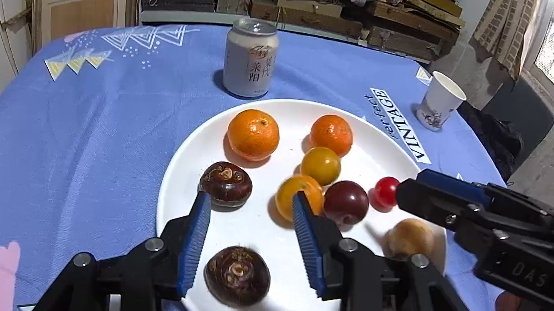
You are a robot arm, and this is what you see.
From the camera's view, which side of the white paper cup should I push, left or right, to slide it toward the dark plum?
Answer: Right
To shift the view from the white paper cup toward the dark plum, should the camera pan right or left?
Answer: Left
Is the pale fruit @ [410, 238] closer to the left or right edge of the photo?
Answer: Right
If a grasp were aimed at the exact centre of this view, on which side of the white plate @ [366, 130] would the gripper close, right or left?
Answer: Left
